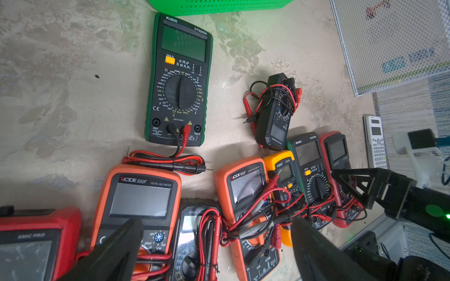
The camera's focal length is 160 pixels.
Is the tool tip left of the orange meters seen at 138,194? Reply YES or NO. NO
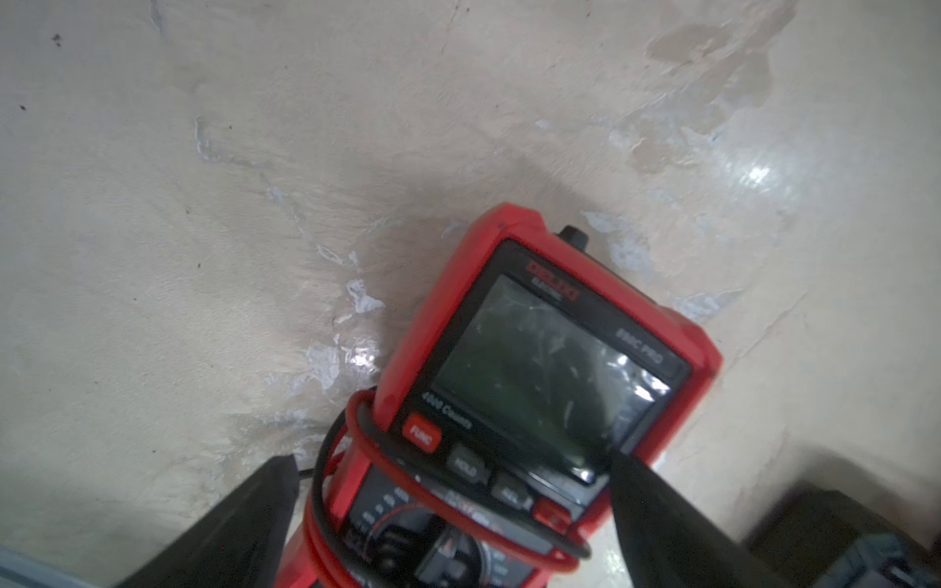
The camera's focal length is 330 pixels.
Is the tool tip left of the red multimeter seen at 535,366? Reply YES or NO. YES
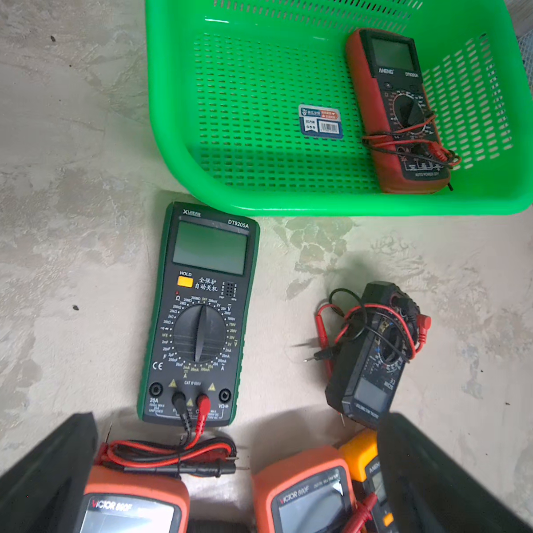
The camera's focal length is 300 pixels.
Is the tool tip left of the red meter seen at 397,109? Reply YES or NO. YES
